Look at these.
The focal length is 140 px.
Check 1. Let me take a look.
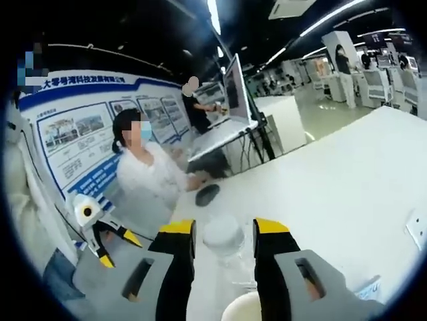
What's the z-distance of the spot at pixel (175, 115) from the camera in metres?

3.79

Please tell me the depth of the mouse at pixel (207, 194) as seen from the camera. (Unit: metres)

0.46

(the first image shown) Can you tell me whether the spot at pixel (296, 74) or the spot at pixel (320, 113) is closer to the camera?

spot at pixel (320, 113)

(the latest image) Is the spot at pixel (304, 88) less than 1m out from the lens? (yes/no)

No

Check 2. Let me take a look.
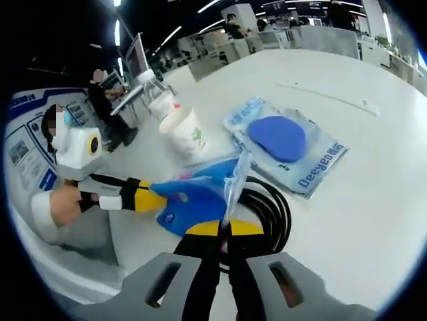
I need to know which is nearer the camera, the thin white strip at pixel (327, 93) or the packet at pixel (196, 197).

packet

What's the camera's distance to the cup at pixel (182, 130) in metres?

0.20

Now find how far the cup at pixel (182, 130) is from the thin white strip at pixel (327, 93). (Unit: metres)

0.34

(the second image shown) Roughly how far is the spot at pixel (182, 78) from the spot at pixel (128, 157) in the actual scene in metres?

1.79

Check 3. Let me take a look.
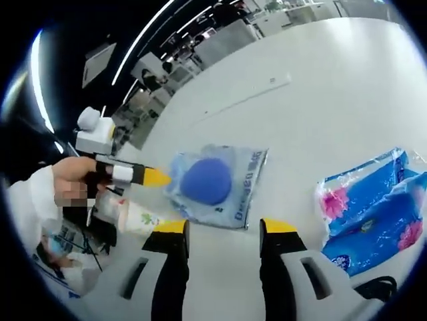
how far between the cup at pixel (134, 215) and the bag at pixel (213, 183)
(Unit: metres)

0.15

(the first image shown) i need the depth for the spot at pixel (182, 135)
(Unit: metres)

3.82

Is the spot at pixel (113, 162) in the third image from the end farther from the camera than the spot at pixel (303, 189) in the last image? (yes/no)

Yes

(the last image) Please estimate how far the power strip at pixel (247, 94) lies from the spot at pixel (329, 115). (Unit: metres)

0.20

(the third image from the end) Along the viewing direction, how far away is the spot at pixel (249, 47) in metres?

3.56

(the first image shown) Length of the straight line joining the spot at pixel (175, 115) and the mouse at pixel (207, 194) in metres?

3.79

